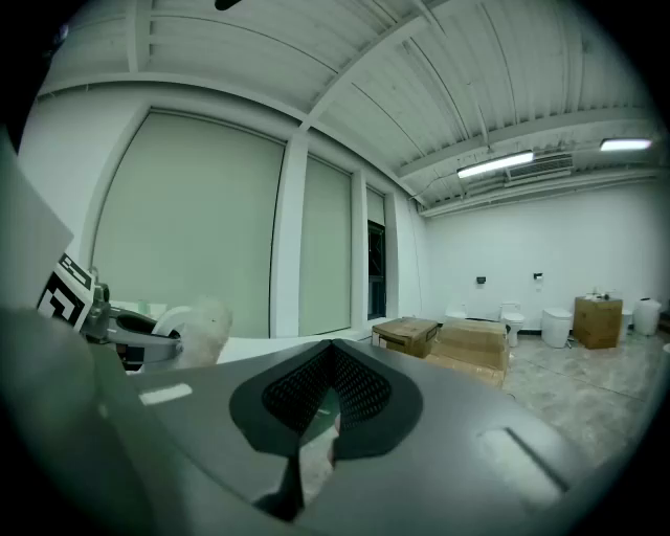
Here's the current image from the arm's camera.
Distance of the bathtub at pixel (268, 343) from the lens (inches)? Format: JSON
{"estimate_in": 42.8}
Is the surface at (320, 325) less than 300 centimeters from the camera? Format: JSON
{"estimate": true}
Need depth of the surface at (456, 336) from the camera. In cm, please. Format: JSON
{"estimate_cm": 97.4}
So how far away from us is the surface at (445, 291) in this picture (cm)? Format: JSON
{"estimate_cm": 277.5}
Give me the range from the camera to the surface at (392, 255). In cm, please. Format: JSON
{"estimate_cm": 239.0}
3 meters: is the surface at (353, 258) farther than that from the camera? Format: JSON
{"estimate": false}
